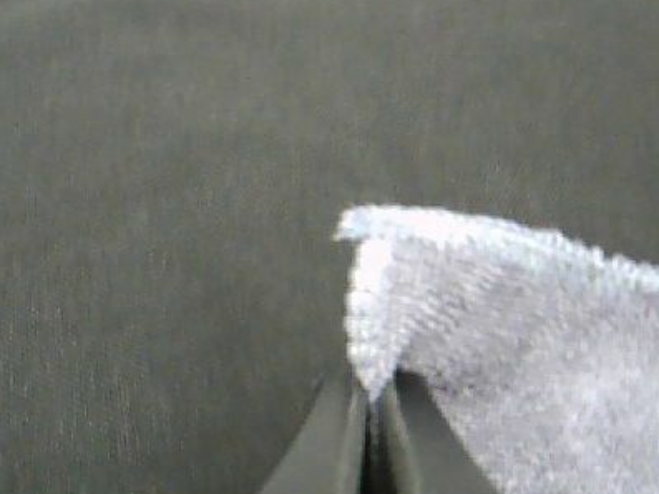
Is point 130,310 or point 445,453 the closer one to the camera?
point 445,453

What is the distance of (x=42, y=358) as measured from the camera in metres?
0.247

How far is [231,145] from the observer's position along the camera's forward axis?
31.0cm

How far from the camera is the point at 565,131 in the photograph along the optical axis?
304 mm

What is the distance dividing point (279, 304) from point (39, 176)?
0.111 metres

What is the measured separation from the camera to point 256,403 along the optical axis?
0.761ft

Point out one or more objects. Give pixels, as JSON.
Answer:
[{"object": "towel", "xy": [619, 421]}]

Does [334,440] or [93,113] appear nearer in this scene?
[334,440]

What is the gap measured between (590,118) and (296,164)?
11.4 centimetres

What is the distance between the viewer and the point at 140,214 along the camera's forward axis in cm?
28.6

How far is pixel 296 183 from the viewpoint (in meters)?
0.293

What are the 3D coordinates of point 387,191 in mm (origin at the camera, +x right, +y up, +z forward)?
(20, 20, 285)

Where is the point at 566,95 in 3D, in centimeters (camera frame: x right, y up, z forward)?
(9.4, 6.0, 31.9)

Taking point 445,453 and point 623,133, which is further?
point 623,133

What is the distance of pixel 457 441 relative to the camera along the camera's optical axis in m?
0.096

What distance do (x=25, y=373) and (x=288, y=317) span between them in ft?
0.251

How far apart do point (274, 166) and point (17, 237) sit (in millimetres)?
90

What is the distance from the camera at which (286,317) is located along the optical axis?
25.2cm
